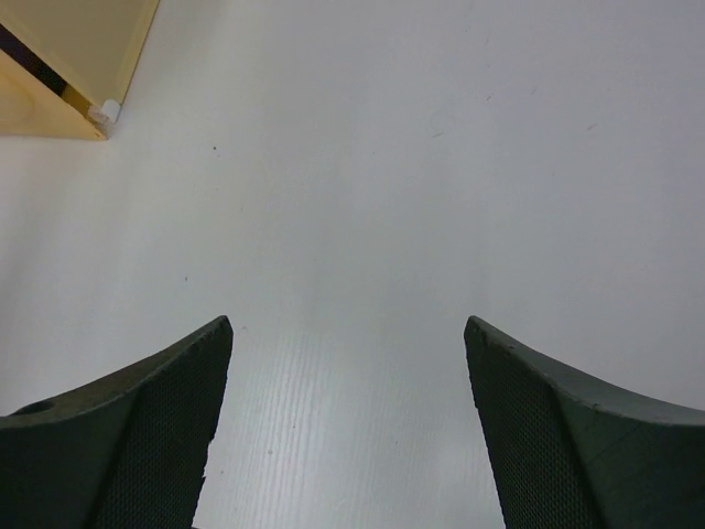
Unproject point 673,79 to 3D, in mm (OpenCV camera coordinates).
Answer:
(289, -166, 381)

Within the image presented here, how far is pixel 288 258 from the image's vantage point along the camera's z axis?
40.2 centimetres

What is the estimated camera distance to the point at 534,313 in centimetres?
34.4

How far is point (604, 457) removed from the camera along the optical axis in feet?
0.216

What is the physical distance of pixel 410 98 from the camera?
0.430 meters

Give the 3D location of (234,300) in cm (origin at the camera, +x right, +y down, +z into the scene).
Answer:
(-10.8, 3.2, 40.1)

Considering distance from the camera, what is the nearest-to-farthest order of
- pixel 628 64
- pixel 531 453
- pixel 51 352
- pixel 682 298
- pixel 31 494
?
pixel 31 494 < pixel 531 453 < pixel 682 298 < pixel 628 64 < pixel 51 352

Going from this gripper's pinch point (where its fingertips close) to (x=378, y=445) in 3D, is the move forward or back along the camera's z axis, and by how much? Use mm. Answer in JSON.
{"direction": "forward", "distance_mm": 189}

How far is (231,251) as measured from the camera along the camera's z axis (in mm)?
417

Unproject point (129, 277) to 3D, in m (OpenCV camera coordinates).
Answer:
(-0.223, 0.012, 0.432)

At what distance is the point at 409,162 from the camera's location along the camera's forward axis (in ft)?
1.336

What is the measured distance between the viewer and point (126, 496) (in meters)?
0.079

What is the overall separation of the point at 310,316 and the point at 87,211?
29.0 cm

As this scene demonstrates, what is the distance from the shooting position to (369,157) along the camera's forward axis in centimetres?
41.8

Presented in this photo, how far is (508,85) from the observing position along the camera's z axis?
0.412 metres

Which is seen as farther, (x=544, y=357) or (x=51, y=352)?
(x=51, y=352)

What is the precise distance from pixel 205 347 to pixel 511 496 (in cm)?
8.9

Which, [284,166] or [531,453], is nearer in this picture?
[531,453]

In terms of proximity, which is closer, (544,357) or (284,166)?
(544,357)

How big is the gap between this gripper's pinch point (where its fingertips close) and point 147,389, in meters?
0.073

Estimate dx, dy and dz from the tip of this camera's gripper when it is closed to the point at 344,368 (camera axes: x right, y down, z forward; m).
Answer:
(-0.003, 0.066, 0.212)

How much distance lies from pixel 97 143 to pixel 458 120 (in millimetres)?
409

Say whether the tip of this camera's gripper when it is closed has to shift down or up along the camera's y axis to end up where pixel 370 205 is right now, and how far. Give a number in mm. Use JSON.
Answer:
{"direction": "up", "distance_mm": 77}

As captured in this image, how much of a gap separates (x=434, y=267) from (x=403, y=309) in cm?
4.5

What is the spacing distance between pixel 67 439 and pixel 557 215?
1.240ft

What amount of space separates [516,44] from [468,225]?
0.201 metres

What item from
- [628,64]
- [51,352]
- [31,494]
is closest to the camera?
[31,494]
